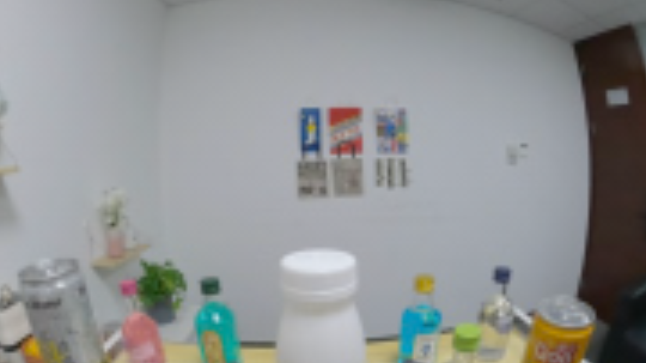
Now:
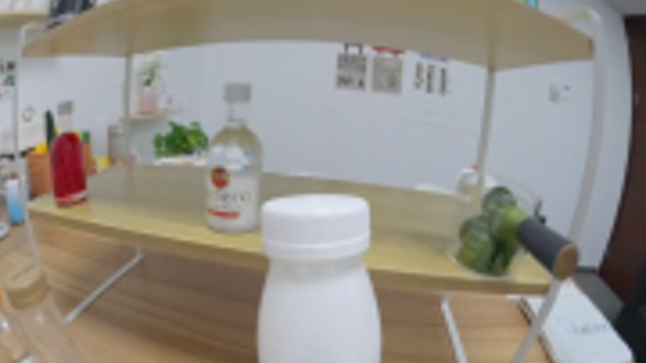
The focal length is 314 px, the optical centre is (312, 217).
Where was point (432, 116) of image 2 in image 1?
[396, 210]
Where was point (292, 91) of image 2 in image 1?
[255, 207]
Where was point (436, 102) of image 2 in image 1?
[398, 195]
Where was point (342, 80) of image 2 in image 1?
[304, 190]
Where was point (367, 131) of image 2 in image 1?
[335, 236]
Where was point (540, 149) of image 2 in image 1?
[503, 214]
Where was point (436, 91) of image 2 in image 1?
[397, 185]
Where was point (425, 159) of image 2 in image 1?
[395, 253]
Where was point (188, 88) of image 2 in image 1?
[150, 212]
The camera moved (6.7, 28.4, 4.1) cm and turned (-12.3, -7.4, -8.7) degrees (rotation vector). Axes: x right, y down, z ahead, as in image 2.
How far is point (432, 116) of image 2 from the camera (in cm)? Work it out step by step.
Match in image 1: (396, 210)
Lens distortion: too large to triangulate
Estimated depth ~ 180.8 cm
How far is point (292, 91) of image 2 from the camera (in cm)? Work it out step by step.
Match in image 1: (255, 207)
Lens distortion: too large to triangulate
Estimated depth ~ 189.1 cm
